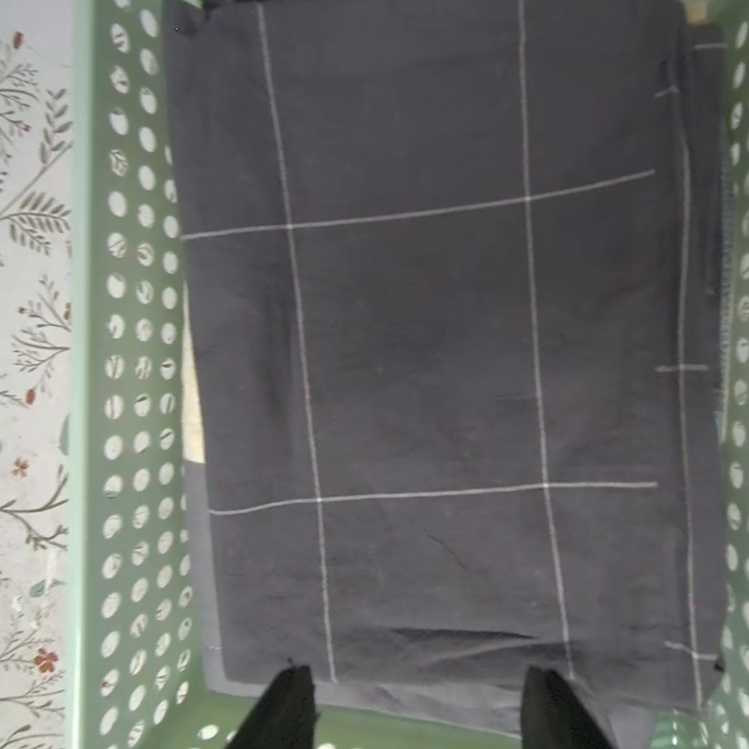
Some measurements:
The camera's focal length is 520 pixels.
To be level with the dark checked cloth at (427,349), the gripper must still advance 0.119 m.
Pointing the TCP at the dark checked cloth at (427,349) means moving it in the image up.
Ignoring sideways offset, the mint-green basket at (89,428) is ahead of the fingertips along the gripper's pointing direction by 0.103 m.
